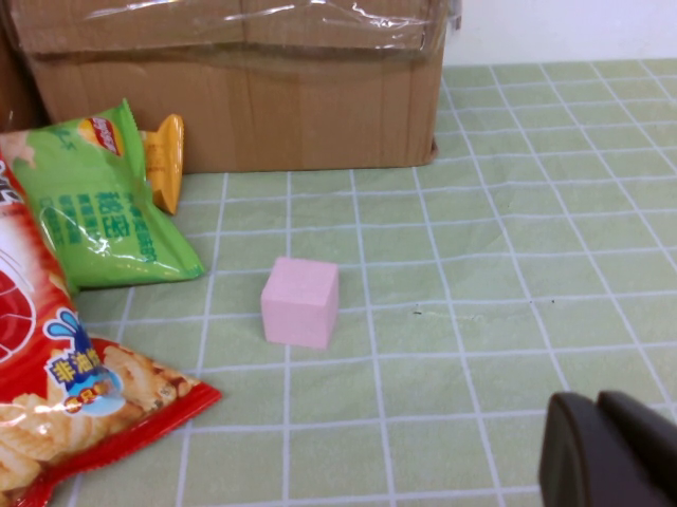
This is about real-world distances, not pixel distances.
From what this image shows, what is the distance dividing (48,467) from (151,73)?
273 millimetres

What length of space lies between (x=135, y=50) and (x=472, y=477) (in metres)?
0.336

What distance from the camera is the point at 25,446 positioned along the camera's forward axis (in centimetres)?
27.1

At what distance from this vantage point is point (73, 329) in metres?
0.298

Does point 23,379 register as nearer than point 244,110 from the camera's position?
Yes

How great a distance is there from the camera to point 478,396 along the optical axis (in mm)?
346

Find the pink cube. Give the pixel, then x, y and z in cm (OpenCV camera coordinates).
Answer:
[302,302], at (-1.8, 1.9, 34.7)

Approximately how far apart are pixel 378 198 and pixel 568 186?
0.150 metres

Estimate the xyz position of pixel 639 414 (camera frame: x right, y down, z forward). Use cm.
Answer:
(4.9, 2.4, 10.4)

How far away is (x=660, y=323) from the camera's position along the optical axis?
0.390m

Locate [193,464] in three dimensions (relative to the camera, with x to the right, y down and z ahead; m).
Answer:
(-0.069, 0.095, 0.313)

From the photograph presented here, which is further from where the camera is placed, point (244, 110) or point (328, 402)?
point (244, 110)

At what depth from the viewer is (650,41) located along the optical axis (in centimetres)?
67.0

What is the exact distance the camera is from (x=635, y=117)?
58.8 centimetres

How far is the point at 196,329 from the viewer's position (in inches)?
15.02

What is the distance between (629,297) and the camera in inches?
16.03

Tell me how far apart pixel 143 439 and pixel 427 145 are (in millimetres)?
309

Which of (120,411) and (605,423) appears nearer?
(605,423)
